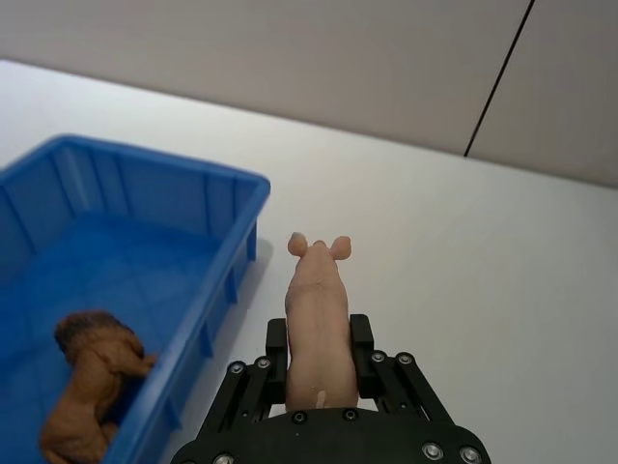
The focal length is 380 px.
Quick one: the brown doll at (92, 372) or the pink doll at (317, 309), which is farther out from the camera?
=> The brown doll.
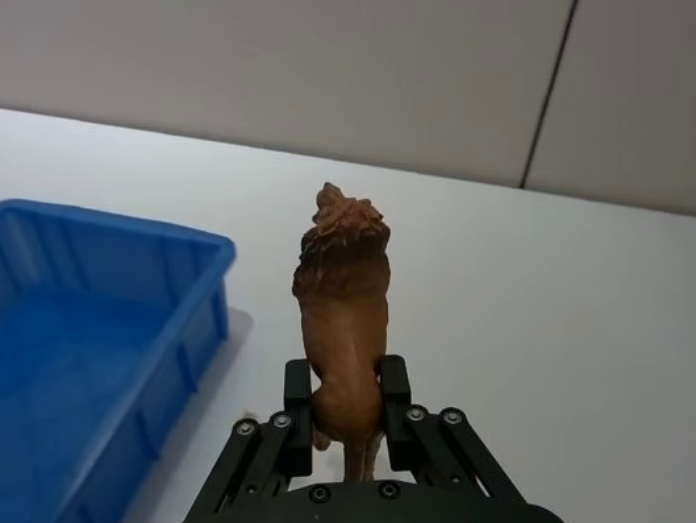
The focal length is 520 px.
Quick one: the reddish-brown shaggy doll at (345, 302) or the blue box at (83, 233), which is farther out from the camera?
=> The blue box.
